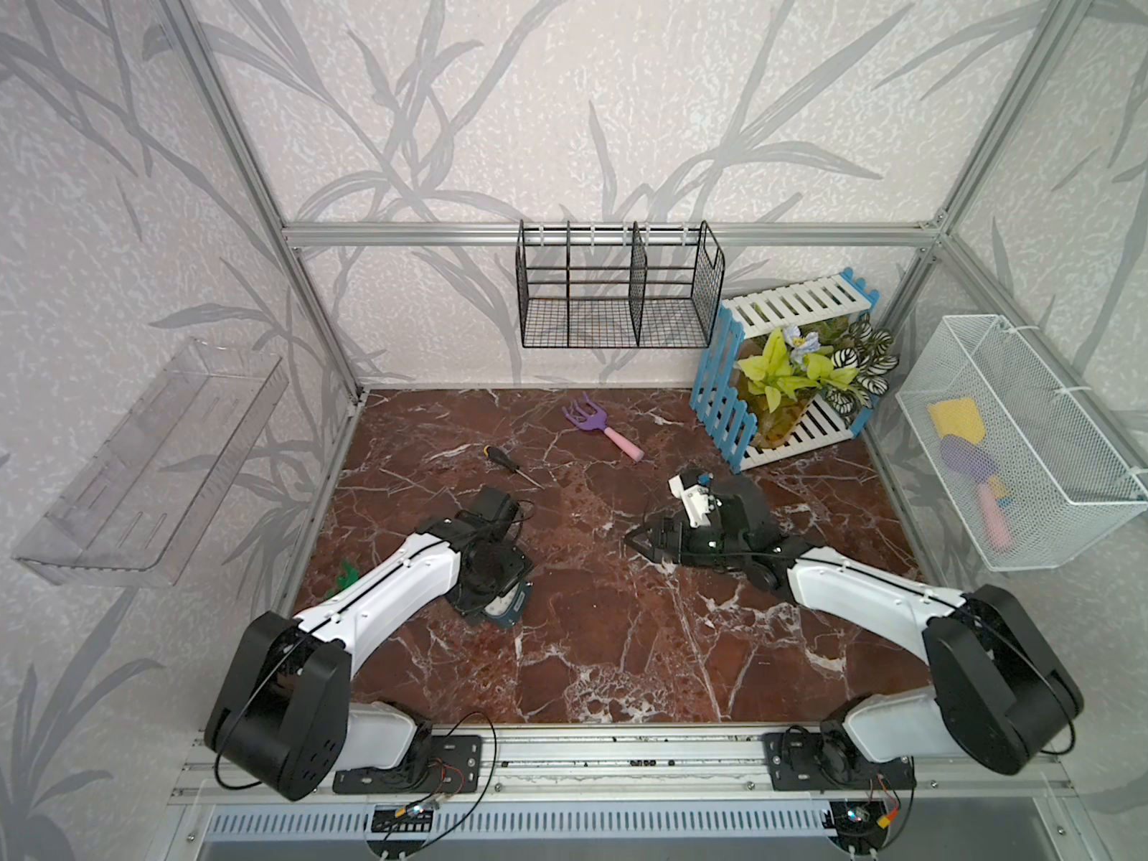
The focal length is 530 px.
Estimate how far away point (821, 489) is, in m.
1.059
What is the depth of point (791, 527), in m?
1.005
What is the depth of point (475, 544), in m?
0.622
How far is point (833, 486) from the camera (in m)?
1.061
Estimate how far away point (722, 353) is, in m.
1.003
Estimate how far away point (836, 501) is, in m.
1.039
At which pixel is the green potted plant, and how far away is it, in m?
(840, 364), 0.899 m
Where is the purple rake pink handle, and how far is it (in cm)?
(592, 417), 118.1 cm
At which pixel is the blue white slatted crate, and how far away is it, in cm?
(720, 395), 105.3 cm
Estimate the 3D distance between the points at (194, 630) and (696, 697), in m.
0.756
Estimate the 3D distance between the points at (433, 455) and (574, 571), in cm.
39.9
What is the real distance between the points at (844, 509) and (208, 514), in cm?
103.9
